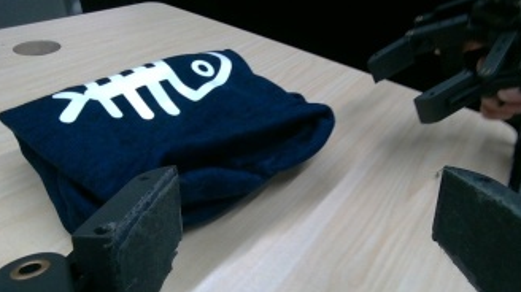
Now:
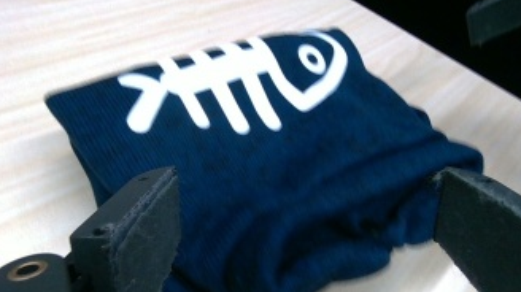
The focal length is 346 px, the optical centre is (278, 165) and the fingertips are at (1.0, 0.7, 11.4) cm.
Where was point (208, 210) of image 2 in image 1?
[121, 163]
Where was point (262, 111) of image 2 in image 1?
[164, 104]
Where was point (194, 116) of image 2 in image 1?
[110, 111]
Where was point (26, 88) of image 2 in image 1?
out of view
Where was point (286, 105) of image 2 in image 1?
[183, 99]
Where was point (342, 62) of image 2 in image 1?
[228, 68]
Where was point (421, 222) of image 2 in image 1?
[284, 155]
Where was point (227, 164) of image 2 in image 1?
[138, 138]
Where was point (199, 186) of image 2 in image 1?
[115, 151]
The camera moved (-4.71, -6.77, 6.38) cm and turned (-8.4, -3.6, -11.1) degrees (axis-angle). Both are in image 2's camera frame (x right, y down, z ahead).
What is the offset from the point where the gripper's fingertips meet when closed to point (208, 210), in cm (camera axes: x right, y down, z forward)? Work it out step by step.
In image 1: (121, 163)
Lens distortion: small
Without the rotation = (121, 163) rotated by (8.4, 3.6, 11.1) degrees = (152, 85)
Disparity in y = 85 - 210 = -125 px
Pixels from centre = 85 - 165 = -80 px
Depth = (focal length * move down - pixels from centre * move ahead) / disparity = (346 * (-6.77) - (-80) * 6.38) / (-125) = (-2342.42 - (-510.4)) / (-125) = -1832.02 / (-125) = 14.7 cm
Right of the camera = (x - centre x) * depth / focal length = (208 - 278) * 14.7 / 346 = -3.0 cm
Down from the camera = (y - centre y) * depth / focal length = (210 - 165) * 14.7 / 346 = 1.9 cm
Offset = (right, down, depth) - fingertips = (-3.0, 1.9, 14.7) - (1.0, 0.7, 11.4) = (-4.0, 1.2, 3.3) cm
Would the fingertips close on that exact spot? no
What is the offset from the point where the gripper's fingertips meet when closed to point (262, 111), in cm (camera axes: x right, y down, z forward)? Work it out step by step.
In image 1: (164, 104)
Lens distortion: small
Without the rotation = (164, 104) rotated by (8.4, 3.6, 11.1) degrees = (202, 32)
Disparity in y = 32 - 111 = -79 px
Pixels from centre = 32 - 165 = -133 px
Depth = (focal length * move down - pixels from centre * move ahead) / disparity = (346 * (-6.77) - (-133) * 6.38) / (-79) = (-2342.42 - (-848.54)) / (-79) = -1493.88 / (-79) = 18.9 cm
Right of the camera = (x - centre x) * depth / focal length = (262 - 278) * 18.9 / 346 = -0.9 cm
Down from the camera = (y - centre y) * depth / focal length = (111 - 165) * 18.9 / 346 = -2.9 cm
Offset = (right, down, depth) - fingertips = (-0.9, -2.9, 18.9) - (1.0, 0.7, 11.4) = (-1.9, -3.6, 7.5) cm
Would the fingertips close on that exact spot? no
